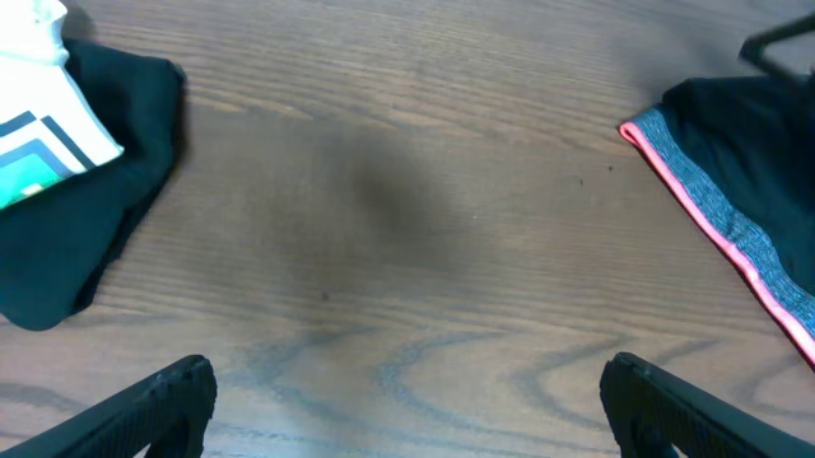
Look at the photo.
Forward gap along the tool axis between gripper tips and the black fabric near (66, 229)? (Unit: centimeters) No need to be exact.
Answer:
17 cm
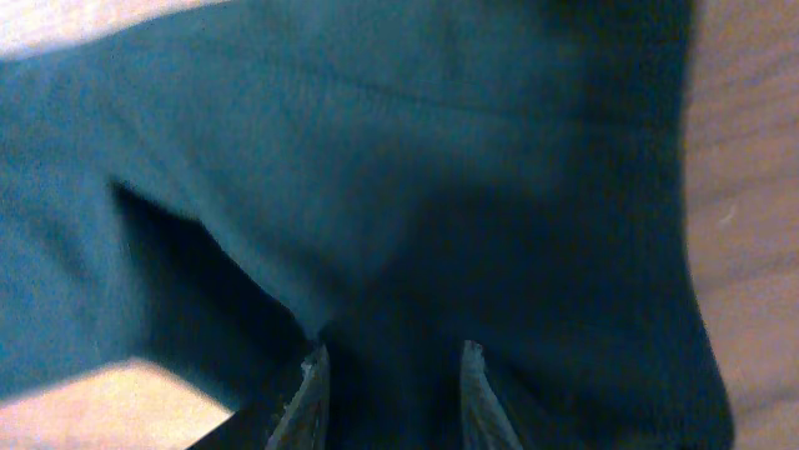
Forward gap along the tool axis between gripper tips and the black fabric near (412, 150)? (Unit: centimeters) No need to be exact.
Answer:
3 cm
